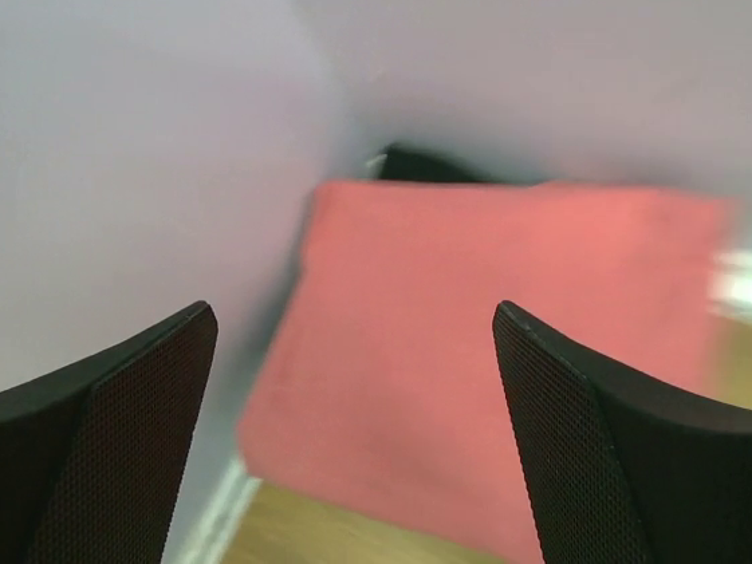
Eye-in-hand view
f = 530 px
- jaw tips to the coral cloth at (377, 417) forward along the tool axis: 37 mm
- side shift to align with the coral cloth at (377, 417): right: 9 mm
